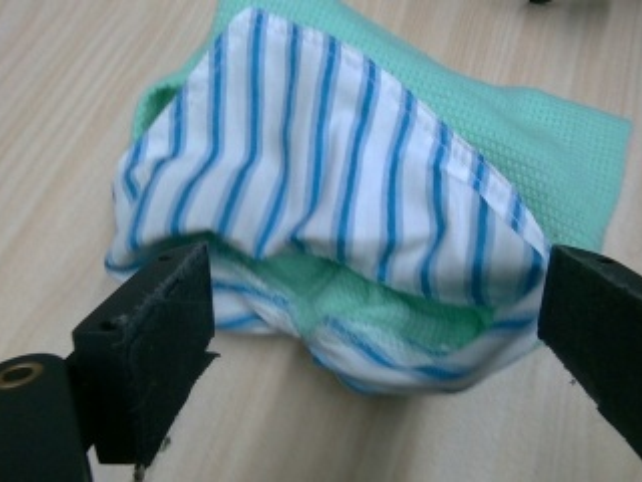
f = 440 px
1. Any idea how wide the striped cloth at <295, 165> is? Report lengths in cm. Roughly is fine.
about 8 centimetres
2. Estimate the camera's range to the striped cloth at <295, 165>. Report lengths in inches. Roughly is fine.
about 5 inches
